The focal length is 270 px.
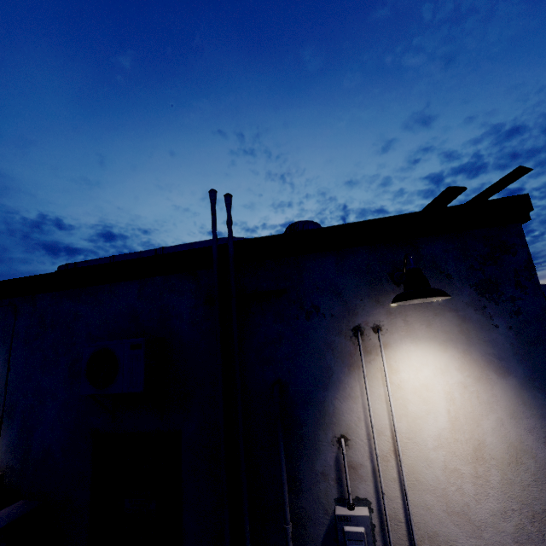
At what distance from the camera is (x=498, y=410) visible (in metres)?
2.43

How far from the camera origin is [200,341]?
3188 millimetres

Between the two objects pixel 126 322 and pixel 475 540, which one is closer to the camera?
pixel 475 540

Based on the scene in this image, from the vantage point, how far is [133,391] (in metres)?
2.79

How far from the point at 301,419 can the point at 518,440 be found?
6.16 feet

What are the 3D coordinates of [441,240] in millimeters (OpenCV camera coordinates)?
(1747, -340, 2830)

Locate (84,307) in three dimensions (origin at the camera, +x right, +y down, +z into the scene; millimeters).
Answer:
(-2524, 462, 3646)

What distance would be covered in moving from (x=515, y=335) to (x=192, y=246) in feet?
14.1

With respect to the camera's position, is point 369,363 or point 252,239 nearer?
point 369,363

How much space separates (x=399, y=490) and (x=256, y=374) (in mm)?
1662

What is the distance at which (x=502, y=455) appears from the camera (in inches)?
93.0

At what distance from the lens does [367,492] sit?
2523 mm

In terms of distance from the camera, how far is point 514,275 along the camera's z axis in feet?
8.59

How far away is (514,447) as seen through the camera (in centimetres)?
236

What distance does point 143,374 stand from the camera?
2803mm

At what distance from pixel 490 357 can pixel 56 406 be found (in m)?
4.90

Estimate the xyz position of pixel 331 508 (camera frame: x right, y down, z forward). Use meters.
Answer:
(0.55, 2.21, 2.56)

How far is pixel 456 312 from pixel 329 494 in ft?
6.97

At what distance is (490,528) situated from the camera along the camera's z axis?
7.48 feet

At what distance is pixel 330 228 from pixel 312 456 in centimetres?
234

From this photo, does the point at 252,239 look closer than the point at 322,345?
No
